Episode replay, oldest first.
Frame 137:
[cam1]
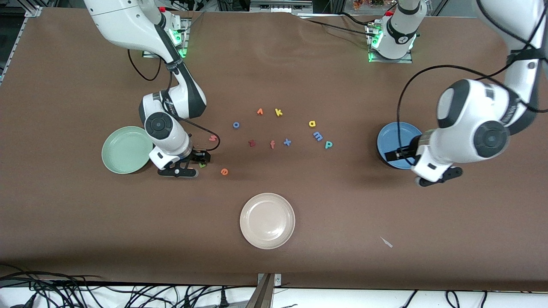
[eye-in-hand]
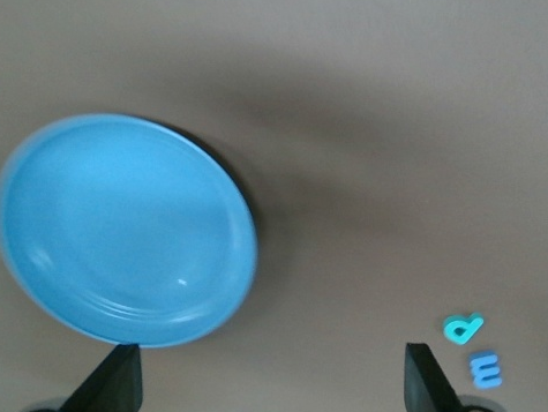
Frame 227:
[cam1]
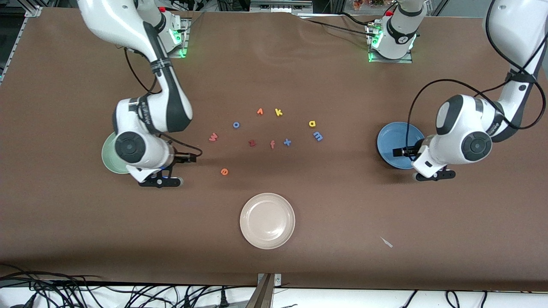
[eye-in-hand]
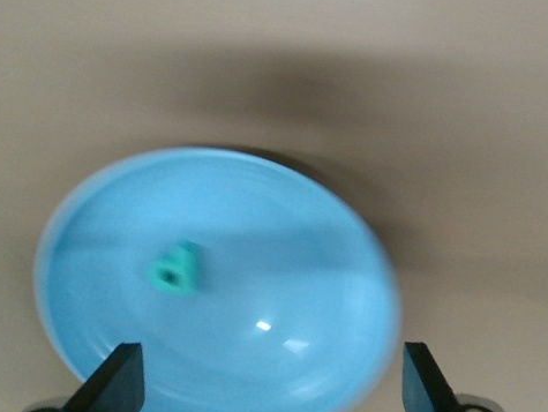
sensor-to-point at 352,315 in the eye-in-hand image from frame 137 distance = 0.396 meters
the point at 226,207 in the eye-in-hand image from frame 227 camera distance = 0.247 meters
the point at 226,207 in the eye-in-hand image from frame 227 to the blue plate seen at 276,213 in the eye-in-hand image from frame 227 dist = 0.027 meters
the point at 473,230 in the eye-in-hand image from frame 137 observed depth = 0.352 meters
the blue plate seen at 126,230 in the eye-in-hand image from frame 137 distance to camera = 0.374 meters
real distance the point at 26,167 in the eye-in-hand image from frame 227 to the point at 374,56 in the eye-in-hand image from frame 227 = 0.196 meters
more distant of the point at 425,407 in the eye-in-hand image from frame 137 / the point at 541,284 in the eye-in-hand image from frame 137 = the point at 541,284 in the eye-in-hand image from frame 137
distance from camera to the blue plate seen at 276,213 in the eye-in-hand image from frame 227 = 0.245 meters
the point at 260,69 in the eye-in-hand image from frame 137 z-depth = 0.316 meters
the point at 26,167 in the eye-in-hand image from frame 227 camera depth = 0.252 meters
